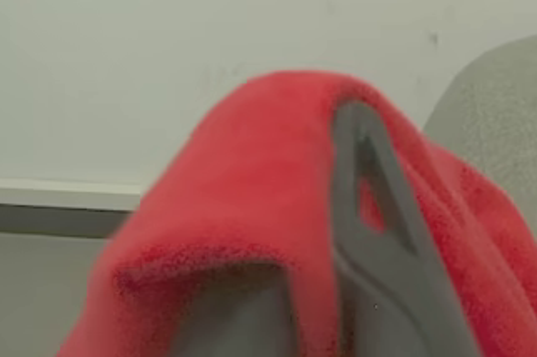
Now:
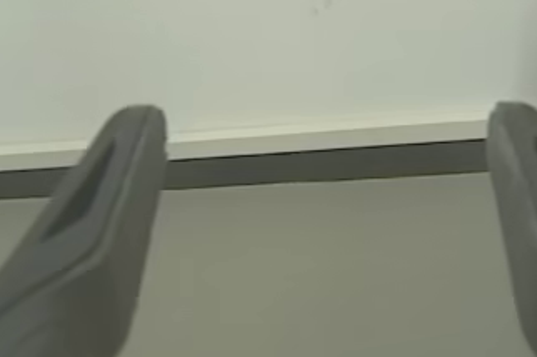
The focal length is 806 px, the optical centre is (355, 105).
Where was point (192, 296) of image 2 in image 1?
[50, 345]
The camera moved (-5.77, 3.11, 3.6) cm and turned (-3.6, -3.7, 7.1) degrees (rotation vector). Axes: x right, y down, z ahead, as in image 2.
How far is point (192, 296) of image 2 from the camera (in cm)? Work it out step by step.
In image 1: (50, 345)
Lens distortion: small
With the camera's turn undone = (50, 345) rotated by (3.6, 3.7, -7.1) degrees = (140, 318)
Parallax in x = 140 - 192 = -52 px
Pixels from centre = 140 - 355 = -215 px
Depth = (focal length × move right - pixels from centre × move ahead) / parallax = (806 × (-5.77) - (-215) × 3.6) / (-52) = (-4650.62 - (-774)) / (-52) = -3876.62 / (-52) = 74.6 cm
